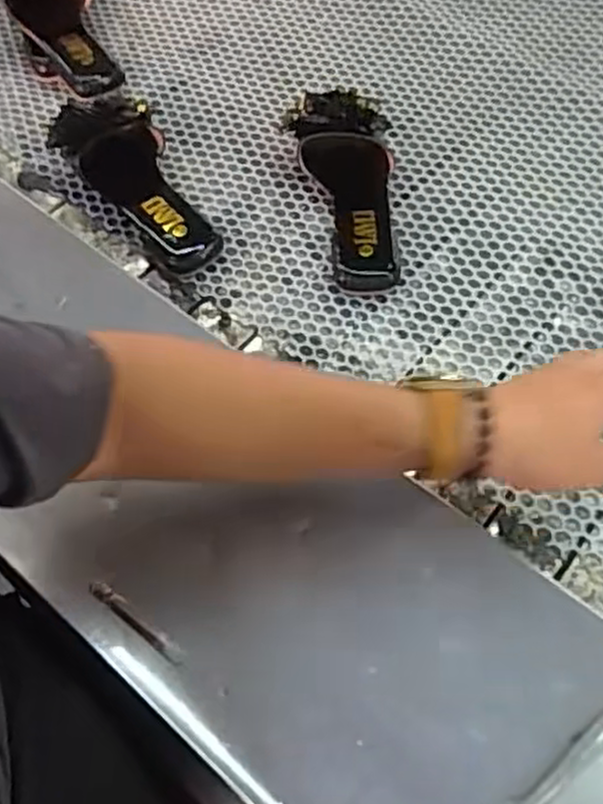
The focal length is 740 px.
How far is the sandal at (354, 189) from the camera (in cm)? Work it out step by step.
Endpoints: (323, 91), (392, 288)
Actual size ≈ 20.5 cm
Size in the image = √((392 − 323)² + (288 − 91)²) = 209 px
Distance = focal length × actual size ÷ size in the image = 740 × 20.5 ÷ 209 = 72.6 cm
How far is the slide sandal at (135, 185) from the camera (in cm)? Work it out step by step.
Endpoints: (69, 101), (218, 254)
Actual size ≈ 21.4 cm
Size in the image = √((218 − 69)² + (254 − 101)²) = 214 px
Distance = focal length × actual size ÷ size in the image = 740 × 21.4 ÷ 214 = 74.0 cm
